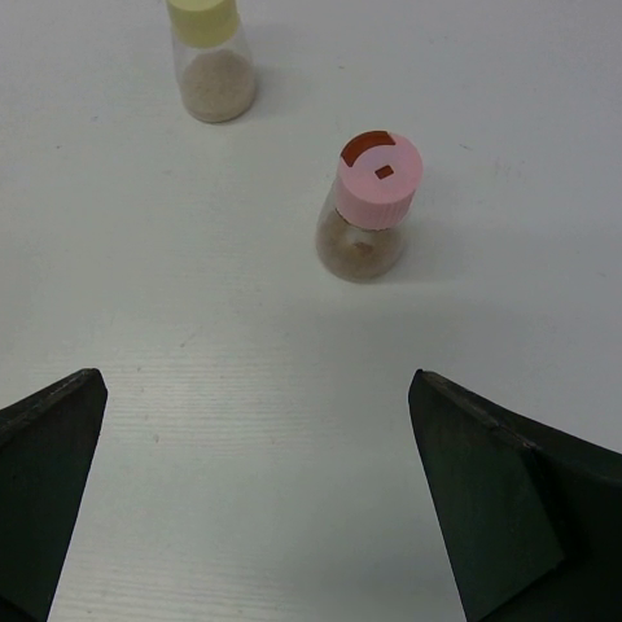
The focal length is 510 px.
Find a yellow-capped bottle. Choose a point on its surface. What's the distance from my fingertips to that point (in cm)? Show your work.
Where the fingertips would meet: pixel (253, 380), depth: about 14.9 cm
Yellow-capped bottle: pixel (213, 58), depth: about 35.4 cm
Forward = object depth - fingertip depth = 35.4 - 14.9 = 20.5 cm
Right of the fingertips: about -2.8 cm
Down from the fingertips: about -19.5 cm
Distance = sqrt(forward^2 + right^2 + down^2) = sqrt(20.5^2 + (-2.8)^2 + (-19.5)^2) = 28.4 cm
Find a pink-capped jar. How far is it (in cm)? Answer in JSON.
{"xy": [359, 239], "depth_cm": 31.7}
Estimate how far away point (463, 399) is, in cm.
11.3
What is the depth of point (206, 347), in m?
0.364
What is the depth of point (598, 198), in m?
0.376
